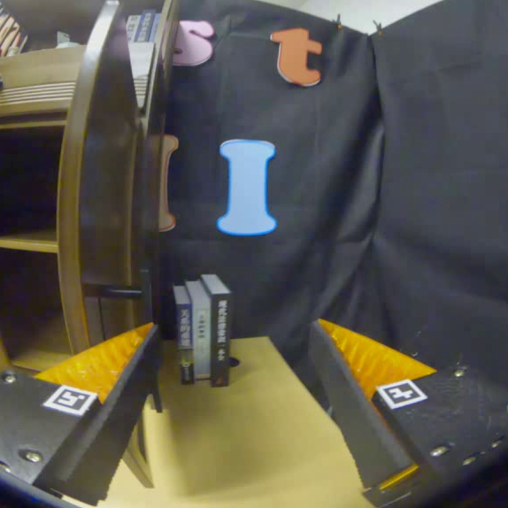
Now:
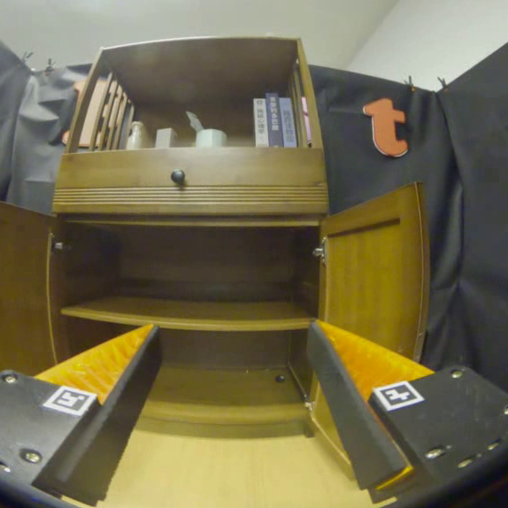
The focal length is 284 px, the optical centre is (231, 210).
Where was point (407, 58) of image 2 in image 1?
[353, 9]
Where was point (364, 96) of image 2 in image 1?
[275, 25]
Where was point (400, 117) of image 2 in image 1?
[316, 48]
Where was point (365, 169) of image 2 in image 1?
[264, 95]
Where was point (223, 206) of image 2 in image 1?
[27, 105]
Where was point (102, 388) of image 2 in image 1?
on the gripper
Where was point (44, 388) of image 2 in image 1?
on the gripper
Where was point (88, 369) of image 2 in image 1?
on the gripper
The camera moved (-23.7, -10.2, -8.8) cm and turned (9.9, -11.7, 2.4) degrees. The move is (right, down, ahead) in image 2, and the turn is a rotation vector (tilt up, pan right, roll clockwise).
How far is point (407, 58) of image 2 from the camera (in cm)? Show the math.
Match in image 1: (353, 9)
Lens distortion: too large to triangulate
Depth by eye ≈ 132.0 cm
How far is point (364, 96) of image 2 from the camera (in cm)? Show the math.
Match in image 1: (275, 25)
Lens distortion: too large to triangulate
Depth by eye ≈ 102.1 cm
